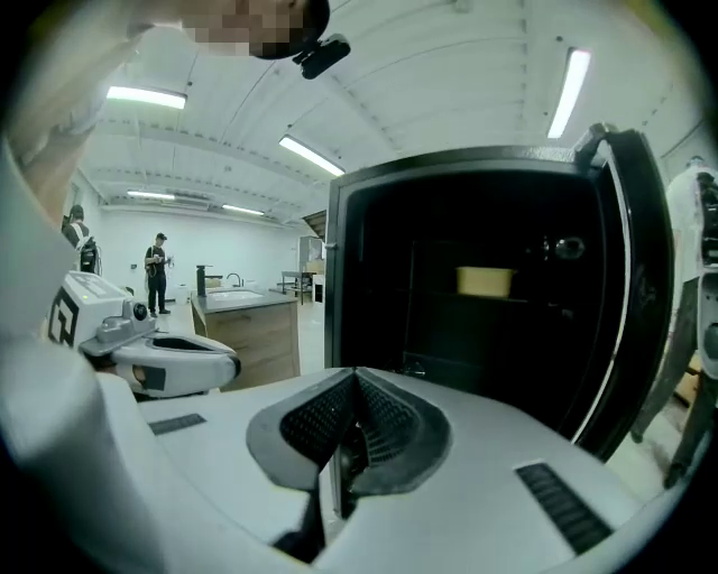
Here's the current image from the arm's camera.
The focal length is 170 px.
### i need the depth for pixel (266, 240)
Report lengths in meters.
around 5.27 m

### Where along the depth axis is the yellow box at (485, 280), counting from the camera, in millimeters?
around 263 mm

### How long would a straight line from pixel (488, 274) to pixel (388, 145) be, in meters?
around 2.68 m

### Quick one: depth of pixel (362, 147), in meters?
around 2.26 m

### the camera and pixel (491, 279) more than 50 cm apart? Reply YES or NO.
NO

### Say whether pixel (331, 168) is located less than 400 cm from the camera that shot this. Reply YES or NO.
YES

